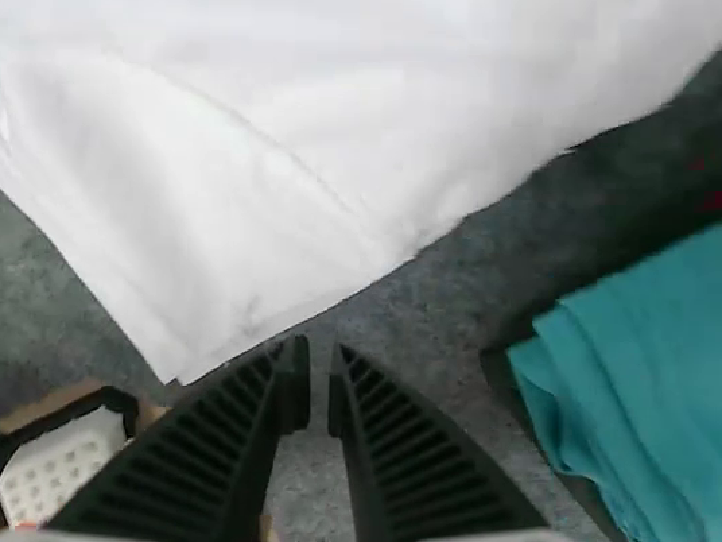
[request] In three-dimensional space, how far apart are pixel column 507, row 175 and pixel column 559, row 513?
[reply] approx. 6.5 inches
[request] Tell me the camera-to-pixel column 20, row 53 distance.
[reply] approx. 7.2 inches
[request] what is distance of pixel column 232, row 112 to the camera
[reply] approx. 7.5 inches
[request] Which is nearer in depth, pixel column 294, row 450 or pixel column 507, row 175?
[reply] pixel column 507, row 175
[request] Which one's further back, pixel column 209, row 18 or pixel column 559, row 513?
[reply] pixel column 559, row 513
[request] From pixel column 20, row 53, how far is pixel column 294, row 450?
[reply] approx. 7.1 inches
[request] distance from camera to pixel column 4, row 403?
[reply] approx. 10.0 inches
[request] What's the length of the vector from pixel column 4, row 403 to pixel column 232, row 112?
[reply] approx. 6.4 inches
